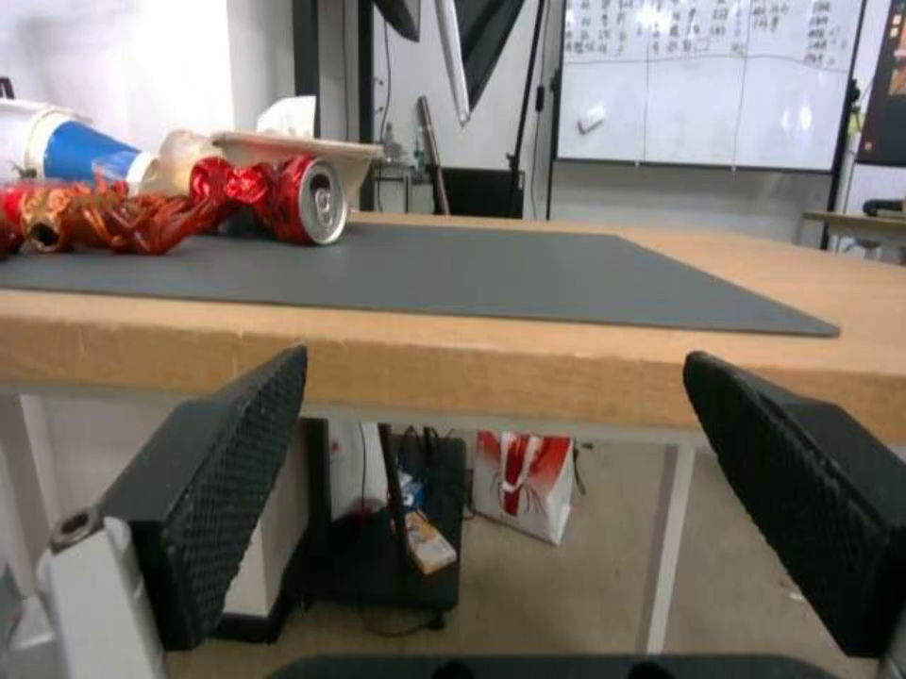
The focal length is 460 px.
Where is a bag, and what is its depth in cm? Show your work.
Pixel: (524, 472)
Edge pixels: (472, 482), (571, 491)
Size in pixels = √((571 − 472)² + (491 − 482)²) = 99 px
Physical size ≈ 31.0 cm
Distance from the camera = focal length × physical size / size in pixels = 460 × 31.0 / 99 = 144.0 cm
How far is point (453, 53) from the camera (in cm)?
123.0
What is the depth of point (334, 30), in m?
1.137
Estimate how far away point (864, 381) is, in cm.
16.2
